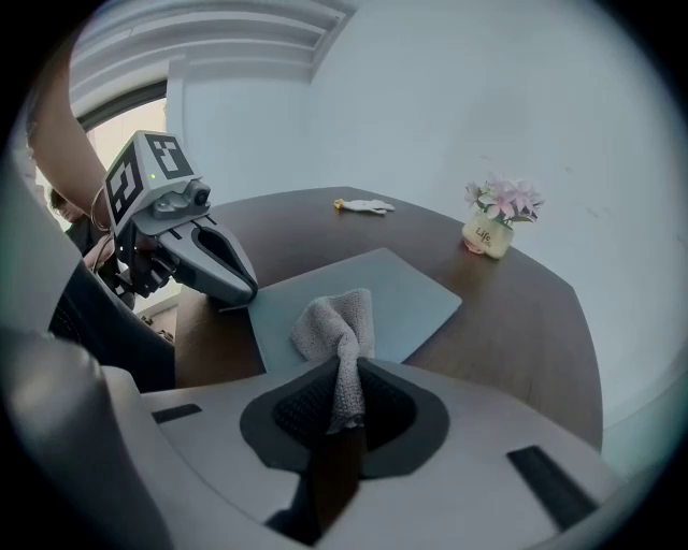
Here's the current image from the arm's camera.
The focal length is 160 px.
Range to the cloth at 337,322?
Answer: 12.7 cm
What's the range from the camera to the surface at 203,250?
Answer: 12.5 cm
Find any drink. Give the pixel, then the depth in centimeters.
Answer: not found
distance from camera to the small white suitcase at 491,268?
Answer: no small white suitcase in view
